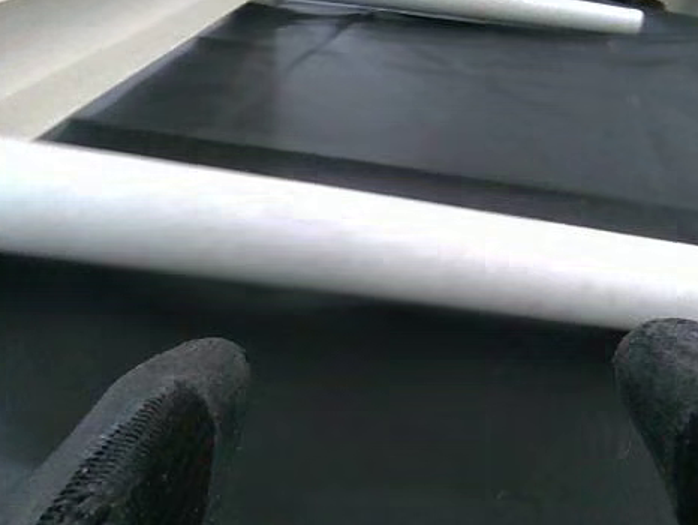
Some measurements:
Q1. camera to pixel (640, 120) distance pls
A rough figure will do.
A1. Approximately 425 mm.

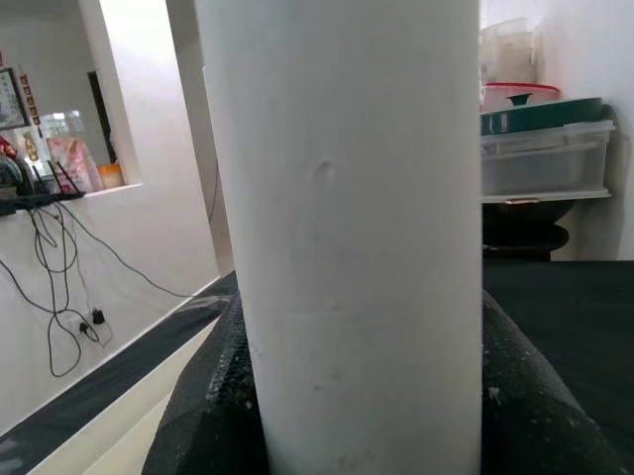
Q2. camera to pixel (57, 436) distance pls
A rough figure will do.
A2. Approximately 407 mm.

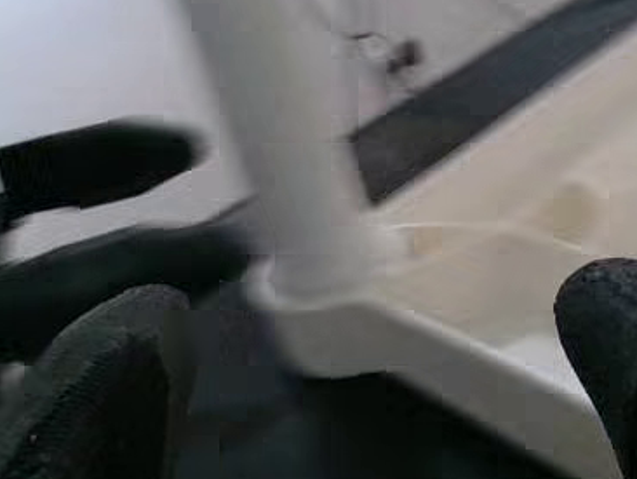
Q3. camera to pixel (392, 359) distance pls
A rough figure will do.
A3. Approximately 229 mm.

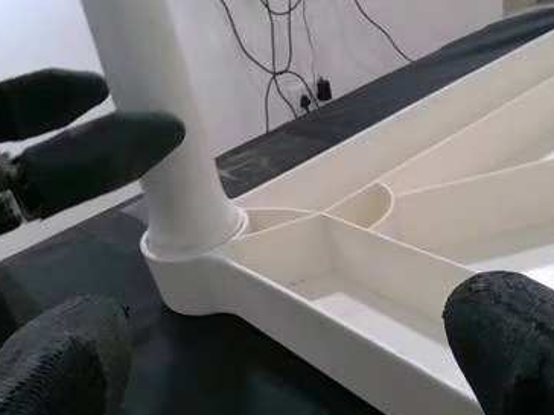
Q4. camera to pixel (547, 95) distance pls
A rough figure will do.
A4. Approximately 371 mm.

